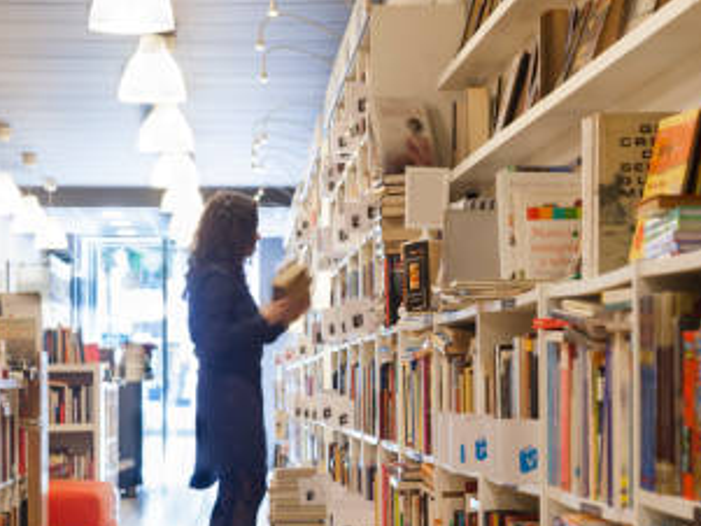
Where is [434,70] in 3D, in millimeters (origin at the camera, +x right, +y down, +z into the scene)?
(302, -690, 5029)

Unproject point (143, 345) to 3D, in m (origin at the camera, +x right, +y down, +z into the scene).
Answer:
(-2.04, 0.81, 13.51)

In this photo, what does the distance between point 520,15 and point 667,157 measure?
164 centimetres

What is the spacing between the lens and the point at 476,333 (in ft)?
11.1

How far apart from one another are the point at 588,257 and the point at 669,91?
1.78 feet

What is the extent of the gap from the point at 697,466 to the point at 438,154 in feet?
9.96

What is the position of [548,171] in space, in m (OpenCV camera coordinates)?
(0.49, -0.23, 3.43)

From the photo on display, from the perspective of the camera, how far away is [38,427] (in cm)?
661

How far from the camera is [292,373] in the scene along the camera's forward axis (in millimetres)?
11258

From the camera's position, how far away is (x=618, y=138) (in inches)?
103

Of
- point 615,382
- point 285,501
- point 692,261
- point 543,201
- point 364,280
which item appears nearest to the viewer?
point 692,261

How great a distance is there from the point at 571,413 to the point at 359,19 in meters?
3.68

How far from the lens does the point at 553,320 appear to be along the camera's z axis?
2.69m

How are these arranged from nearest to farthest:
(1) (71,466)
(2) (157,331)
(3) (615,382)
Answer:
(3) (615,382)
(1) (71,466)
(2) (157,331)

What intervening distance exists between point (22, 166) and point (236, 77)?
4880 mm

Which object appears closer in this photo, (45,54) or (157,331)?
(45,54)

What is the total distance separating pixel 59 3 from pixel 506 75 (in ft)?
16.2

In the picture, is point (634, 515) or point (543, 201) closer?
point (634, 515)

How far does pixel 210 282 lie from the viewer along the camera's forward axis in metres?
5.95

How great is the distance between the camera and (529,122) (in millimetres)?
3488

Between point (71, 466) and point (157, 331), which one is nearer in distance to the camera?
point (71, 466)

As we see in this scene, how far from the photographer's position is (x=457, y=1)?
5.42 metres

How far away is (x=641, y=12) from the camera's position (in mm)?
2936
